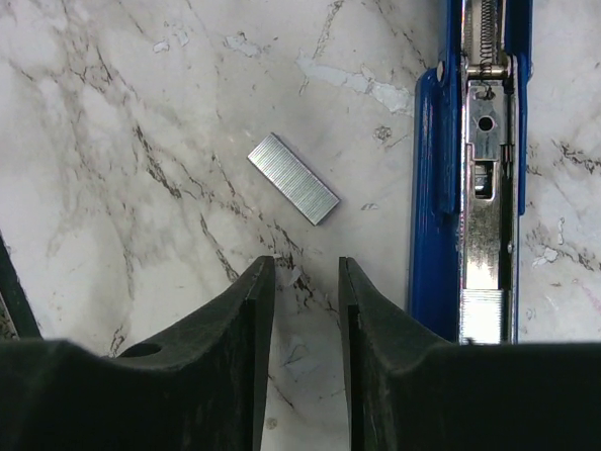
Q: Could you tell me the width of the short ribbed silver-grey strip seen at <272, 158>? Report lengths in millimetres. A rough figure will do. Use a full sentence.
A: Side to side, the width of the short ribbed silver-grey strip seen at <272, 158> is about 12 millimetres.
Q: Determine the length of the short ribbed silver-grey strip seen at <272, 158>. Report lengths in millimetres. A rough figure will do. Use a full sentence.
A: Taking its longest dimension, the short ribbed silver-grey strip seen at <272, 158> measures about 34 millimetres.
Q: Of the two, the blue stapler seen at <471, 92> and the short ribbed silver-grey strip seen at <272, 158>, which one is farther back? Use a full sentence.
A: Of the two, the blue stapler seen at <471, 92> and the short ribbed silver-grey strip seen at <272, 158>, the farther is the short ribbed silver-grey strip.
